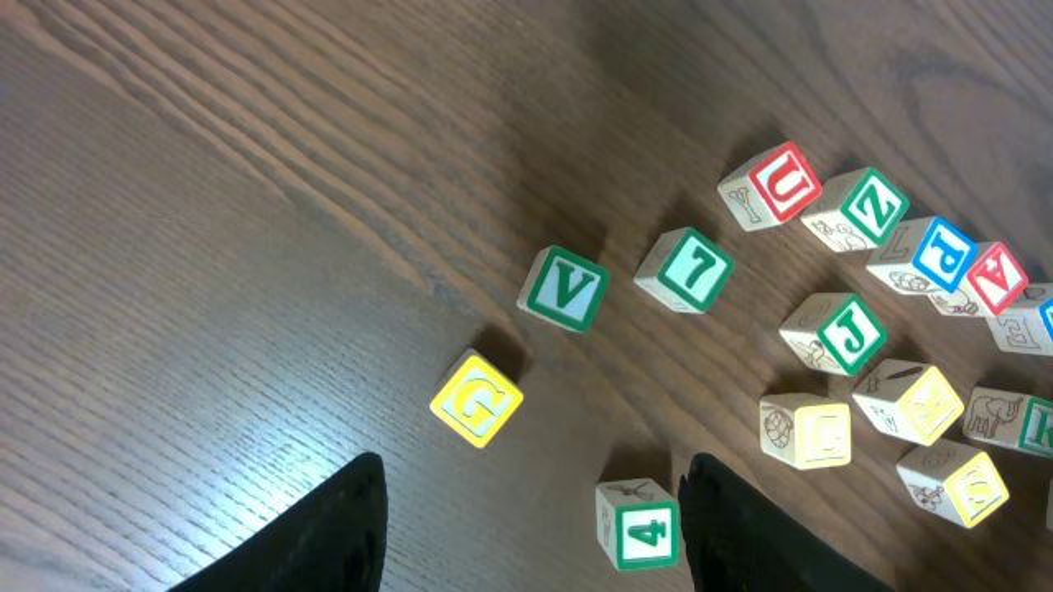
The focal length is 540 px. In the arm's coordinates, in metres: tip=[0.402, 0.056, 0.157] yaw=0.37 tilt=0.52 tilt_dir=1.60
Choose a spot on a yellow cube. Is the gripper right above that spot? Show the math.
Yellow cube: at (477, 402)
Going straight down, the gripper lands at: (467, 384)
Error right in the image ≈ 0.005 m
Error up in the image ≈ -0.007 m
Image right, in the arm's axes = (cos(yaw), sin(yaw)) = (cos(0.37), sin(0.37)) = (0.932, 0.362)
Image up, in the arm's axes = (-sin(yaw), cos(yaw)) = (-0.362, 0.932)
Move = error right × image right + error up × image up = 0.005 × (0.932, 0.362) + (-0.007) × (-0.362, 0.932) = (0.007, -0.005) m
Target = tip + move = (0.402, 0.056) + (0.007, -0.005) = (0.409, 0.051) m
Length of the move = √(0.007² + (-0.005)²) = 0.009 m
Lined up (within 0.02 m)? 0.009 < 0.02, so yes
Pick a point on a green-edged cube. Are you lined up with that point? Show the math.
Green-edged cube: at (685, 270)
Going straight down, the gripper lands at: (467, 384)
Error right in the image ≈ 0.098 m
Error up in the image ≈ 0.051 m
Image right, in the arm's axes = (cos(yaw), sin(yaw)) = (cos(0.37), sin(0.37)) = (0.932, 0.362)
Image up, in the arm's axes = (-sin(yaw), cos(yaw)) = (-0.362, 0.932)
Move = error right × image right + error up × image up = 0.098 × (0.932, 0.362) + 0.051 × (-0.362, 0.932) = (0.073, 0.083) m
Target = tip + move = (0.402, 0.056) + (0.073, 0.083) = (0.475, 0.139) m
Length of the move = √(0.073² + 0.083²) = 0.111 m
Lined up (within 0.02 m)? 0.111 ≥ 0.02, so no
